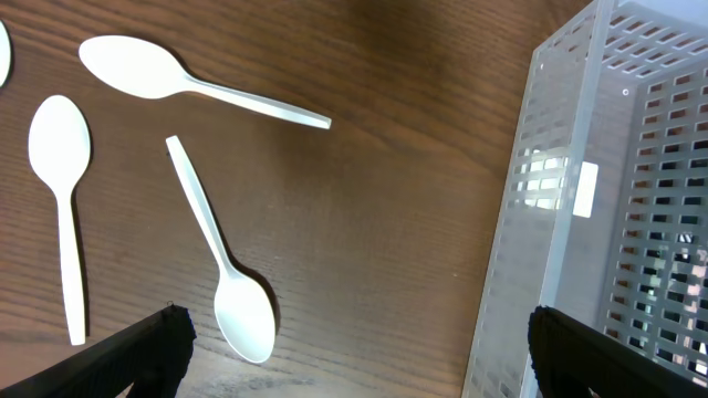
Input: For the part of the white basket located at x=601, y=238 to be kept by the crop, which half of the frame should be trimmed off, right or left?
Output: Left
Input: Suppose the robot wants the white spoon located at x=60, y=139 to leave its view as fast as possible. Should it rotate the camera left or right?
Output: Right
